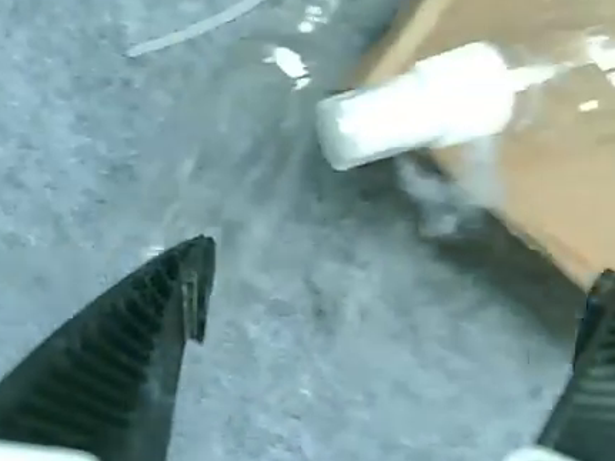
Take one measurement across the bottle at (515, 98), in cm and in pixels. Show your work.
Actual span: about 3.0 cm
Edges: (510, 39), (519, 134)
Apparent span = sqrt((519 - 510)^2 + (134 - 39)^2) = 95 px
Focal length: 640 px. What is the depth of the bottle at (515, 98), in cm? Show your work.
Distance = focal length * actual span / apparent span = 640 * 3.0 / 95 = 20.2 cm
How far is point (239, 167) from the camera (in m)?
0.206
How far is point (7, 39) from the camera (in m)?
0.202
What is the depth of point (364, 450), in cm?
21.8
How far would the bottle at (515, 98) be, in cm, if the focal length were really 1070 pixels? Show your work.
Distance = focal length * actual span / apparent span = 1070 * 3.0 / 95 = 33.8 cm
